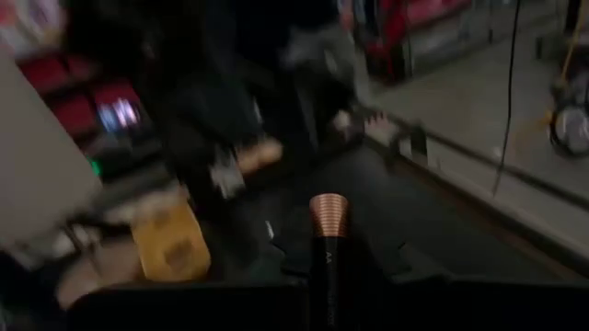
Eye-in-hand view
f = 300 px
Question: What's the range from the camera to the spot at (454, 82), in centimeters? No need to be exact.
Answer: 290cm

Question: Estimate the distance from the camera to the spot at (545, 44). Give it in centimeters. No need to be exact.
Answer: 285cm

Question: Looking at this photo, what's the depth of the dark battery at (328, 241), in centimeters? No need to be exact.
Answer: 9cm

